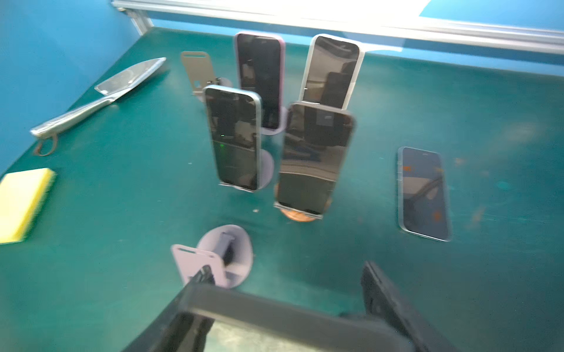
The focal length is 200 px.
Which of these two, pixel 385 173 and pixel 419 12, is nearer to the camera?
pixel 385 173

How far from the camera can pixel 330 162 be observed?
0.23 meters

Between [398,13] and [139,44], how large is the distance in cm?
69.6

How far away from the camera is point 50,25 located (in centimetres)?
42.2

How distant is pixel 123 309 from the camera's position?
26.6 cm

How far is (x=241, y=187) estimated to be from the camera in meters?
0.31

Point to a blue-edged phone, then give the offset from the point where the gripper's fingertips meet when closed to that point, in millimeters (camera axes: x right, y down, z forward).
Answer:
(233, 137), offset (-65, -80, 165)

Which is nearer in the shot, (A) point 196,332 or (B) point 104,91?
(A) point 196,332

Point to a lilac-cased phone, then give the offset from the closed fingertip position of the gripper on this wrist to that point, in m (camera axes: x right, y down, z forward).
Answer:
[259, 79], offset (-0.037, -0.170, 0.215)

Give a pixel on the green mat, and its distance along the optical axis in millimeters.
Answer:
[122,274], 287 millimeters

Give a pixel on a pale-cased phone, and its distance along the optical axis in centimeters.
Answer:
(332, 70), 28.5 centimeters

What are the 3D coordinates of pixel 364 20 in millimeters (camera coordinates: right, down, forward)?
(186, -303, 457)

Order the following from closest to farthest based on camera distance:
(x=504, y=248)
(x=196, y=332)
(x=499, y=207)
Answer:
1. (x=196, y=332)
2. (x=504, y=248)
3. (x=499, y=207)

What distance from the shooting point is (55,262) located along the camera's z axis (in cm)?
29.7

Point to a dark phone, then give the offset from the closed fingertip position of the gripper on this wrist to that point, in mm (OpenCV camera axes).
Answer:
(314,159), offset (37, -53, 134)

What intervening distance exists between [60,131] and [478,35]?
0.90 metres

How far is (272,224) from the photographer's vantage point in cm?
31.6

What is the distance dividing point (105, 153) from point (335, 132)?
0.45m

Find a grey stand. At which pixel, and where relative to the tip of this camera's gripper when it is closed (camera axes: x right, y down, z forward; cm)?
(198, 70), offset (-17.0, -22.2, 30.3)

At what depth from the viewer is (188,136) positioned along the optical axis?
40.5 cm

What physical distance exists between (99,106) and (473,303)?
74.3cm

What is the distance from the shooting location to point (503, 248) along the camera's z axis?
28.8 cm

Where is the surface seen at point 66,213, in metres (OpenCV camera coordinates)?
(-0.366, 0.083, 0.333)
